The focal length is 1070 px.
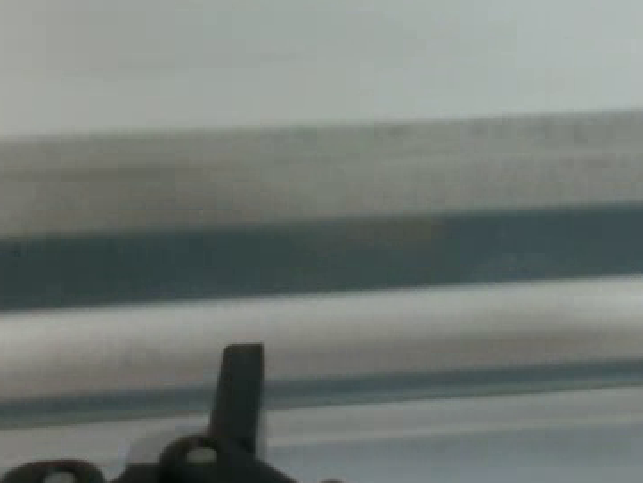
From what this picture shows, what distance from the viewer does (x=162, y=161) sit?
0.281 m

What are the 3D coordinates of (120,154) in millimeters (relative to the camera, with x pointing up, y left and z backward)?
(23, 52, -277)

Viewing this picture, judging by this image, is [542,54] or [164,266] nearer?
[542,54]

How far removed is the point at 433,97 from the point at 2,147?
4.36 inches

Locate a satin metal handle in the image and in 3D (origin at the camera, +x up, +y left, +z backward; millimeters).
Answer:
[335, 321], at (-20, -4, -270)

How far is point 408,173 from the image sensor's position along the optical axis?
29.4 centimetres

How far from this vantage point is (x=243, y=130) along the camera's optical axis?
0.899 ft

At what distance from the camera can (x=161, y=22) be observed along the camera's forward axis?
0.940ft

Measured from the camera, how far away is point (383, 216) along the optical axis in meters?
0.310

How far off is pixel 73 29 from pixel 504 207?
13.1cm

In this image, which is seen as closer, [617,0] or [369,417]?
[617,0]

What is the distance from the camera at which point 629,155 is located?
29.6 centimetres

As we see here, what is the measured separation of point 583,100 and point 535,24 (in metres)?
0.026

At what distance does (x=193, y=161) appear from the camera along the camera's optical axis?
28.2 cm

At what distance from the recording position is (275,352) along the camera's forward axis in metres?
0.271

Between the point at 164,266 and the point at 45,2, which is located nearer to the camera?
the point at 45,2

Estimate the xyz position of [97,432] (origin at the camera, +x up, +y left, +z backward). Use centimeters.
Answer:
(-8.5, 10.1, -49.0)

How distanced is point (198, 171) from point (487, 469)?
31.6 cm
